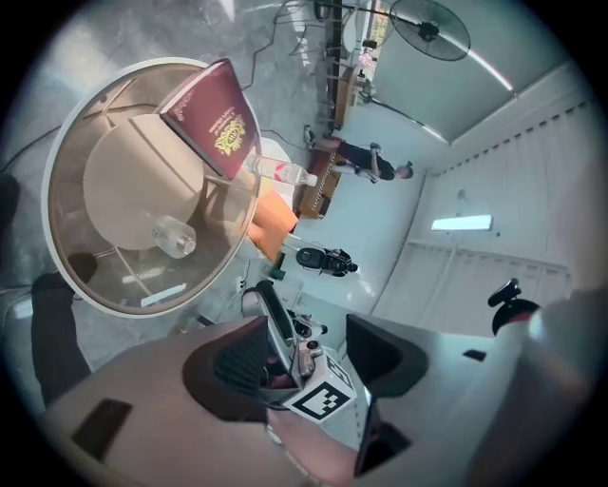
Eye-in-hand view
Q1. Depth ordering question: the spot at pixel (273, 180) in front of the spot at pixel (370, 253) relative to the camera?
A1. Yes

Q2. Determine the distance from the spot at pixel (388, 240) to the spot at pixel (427, 214). Report lengths in feet. Tell me briefly.
A2. Roughly 3.5 ft.

Q3. Which is nearer to us in this shot, the spot at pixel (387, 126) or the spot at pixel (427, 214)? Tell me briefly.
A3. The spot at pixel (387, 126) is closest.

